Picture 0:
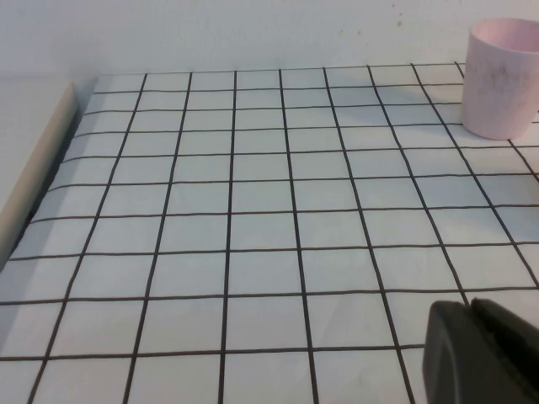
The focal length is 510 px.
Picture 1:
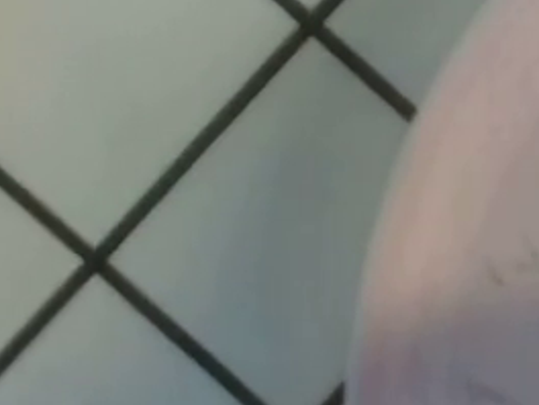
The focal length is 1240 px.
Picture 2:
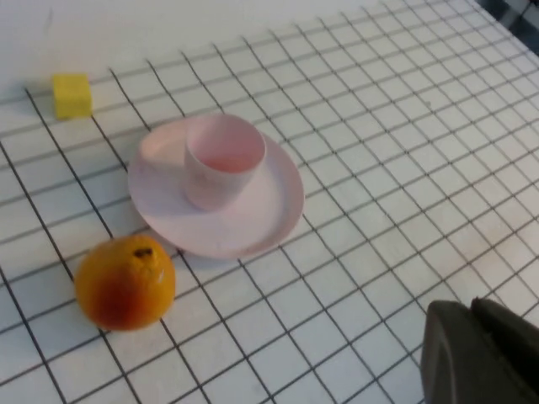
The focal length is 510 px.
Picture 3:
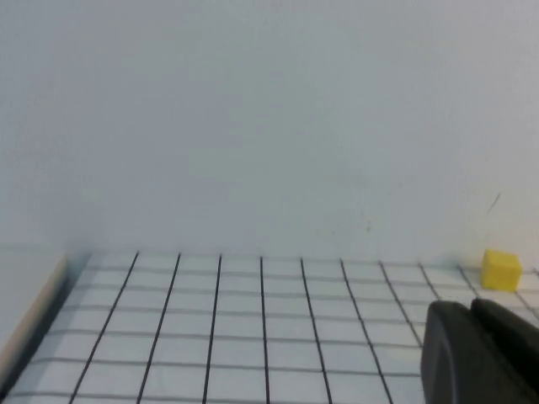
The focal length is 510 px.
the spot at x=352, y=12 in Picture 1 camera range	20.6 cm
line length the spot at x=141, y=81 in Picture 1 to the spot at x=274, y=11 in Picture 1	2.5 cm
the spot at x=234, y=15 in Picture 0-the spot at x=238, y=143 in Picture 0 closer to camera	the spot at x=238, y=143 in Picture 0
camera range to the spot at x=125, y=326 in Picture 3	45.1 cm
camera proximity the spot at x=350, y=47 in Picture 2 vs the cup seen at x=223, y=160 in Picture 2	the cup seen at x=223, y=160 in Picture 2
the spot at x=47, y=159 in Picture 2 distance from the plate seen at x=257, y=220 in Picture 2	22.1 cm
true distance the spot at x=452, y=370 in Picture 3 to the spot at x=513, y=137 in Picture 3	51.2 cm
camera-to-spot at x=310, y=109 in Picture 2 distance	66.5 cm
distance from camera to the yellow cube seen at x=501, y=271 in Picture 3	55.4 cm
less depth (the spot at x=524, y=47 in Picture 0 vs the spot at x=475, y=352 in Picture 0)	the spot at x=475, y=352 in Picture 0
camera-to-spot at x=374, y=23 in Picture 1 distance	20.5 cm
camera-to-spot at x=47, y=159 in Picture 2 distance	52.0 cm
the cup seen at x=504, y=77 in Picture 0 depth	39.8 cm
